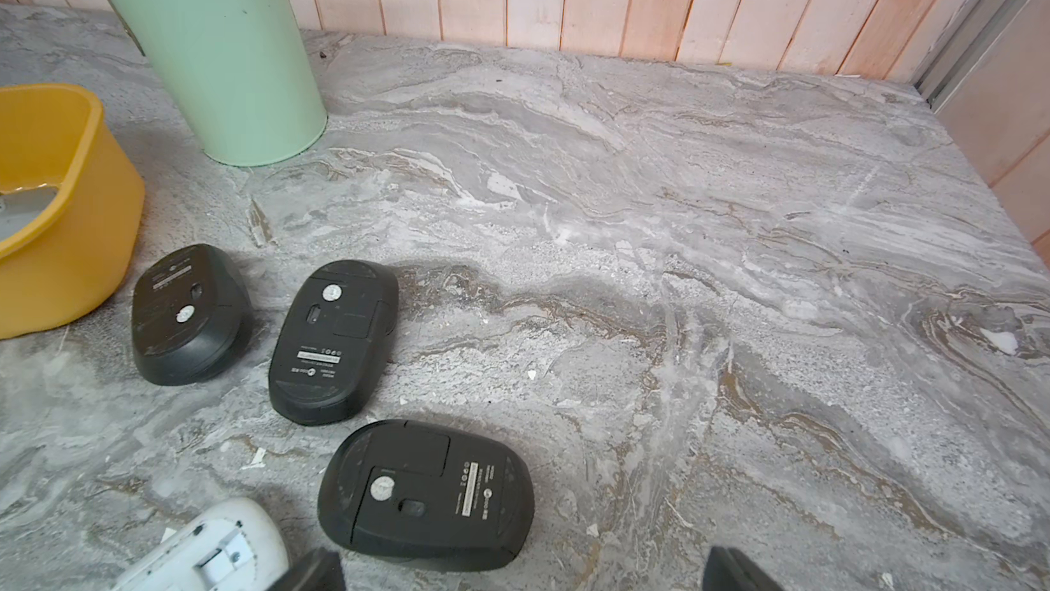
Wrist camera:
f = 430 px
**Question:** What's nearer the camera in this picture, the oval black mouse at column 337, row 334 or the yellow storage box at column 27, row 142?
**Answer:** oval black mouse

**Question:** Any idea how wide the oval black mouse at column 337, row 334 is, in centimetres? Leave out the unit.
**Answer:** 6.1

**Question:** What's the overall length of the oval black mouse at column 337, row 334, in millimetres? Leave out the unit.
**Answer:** 93

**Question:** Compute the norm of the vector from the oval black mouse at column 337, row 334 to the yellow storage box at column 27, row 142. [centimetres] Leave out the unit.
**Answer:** 28.9

